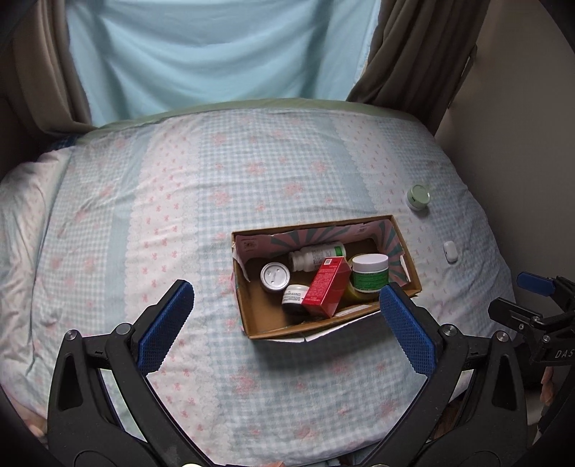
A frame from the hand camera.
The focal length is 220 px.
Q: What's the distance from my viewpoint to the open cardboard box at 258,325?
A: 36.8 centimetres
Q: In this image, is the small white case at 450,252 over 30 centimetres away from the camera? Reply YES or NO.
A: YES
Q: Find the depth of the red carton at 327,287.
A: 33.9 centimetres
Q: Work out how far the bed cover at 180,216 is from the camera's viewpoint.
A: 46.2 centimetres
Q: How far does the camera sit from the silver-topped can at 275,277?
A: 38.5 centimetres
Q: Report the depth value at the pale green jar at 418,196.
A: 53.3 centimetres
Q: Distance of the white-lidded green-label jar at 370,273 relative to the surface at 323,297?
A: 9.7 centimetres
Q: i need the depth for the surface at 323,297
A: 32.7 centimetres
